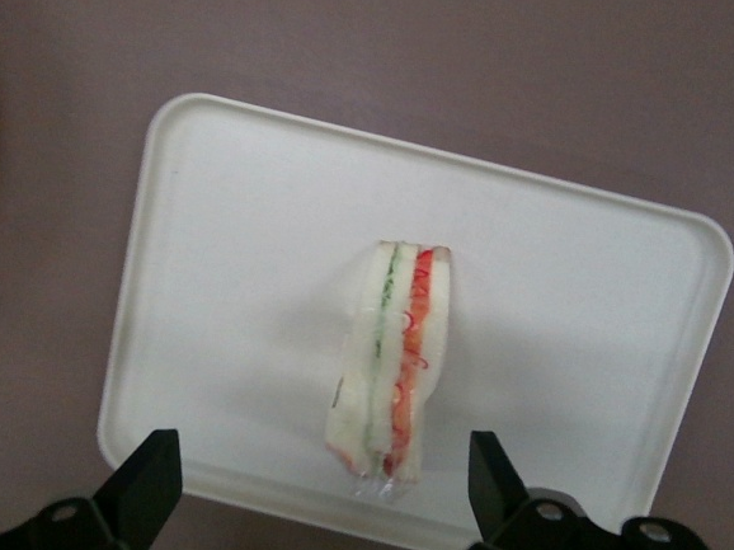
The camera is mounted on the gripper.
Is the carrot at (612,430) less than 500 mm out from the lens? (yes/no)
This photo doesn't show any carrot.

Estimate depth: the tray at (222,287). Give it in millimetres. Reply in plain English.
Measured from the camera, the tray at (222,287) is 328 mm away.

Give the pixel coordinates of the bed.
I can't spot any bed.

Estimate how far from the lens point (704,24) is. Give it in millimetres. Reply in plain English.
From the lens, point (704,24) is about 298 mm away.

